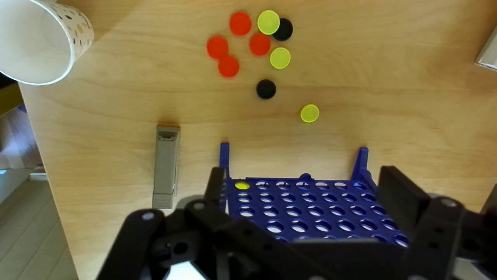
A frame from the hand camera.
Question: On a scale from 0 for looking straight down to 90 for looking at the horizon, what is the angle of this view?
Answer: approximately 29°

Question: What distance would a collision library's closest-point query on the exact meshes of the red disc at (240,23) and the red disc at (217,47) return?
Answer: approximately 16 millimeters

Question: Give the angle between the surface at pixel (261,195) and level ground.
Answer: approximately 89°

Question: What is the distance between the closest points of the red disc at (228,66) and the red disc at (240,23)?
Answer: approximately 32 millimeters

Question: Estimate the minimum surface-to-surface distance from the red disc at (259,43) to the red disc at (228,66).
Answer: approximately 25 millimeters

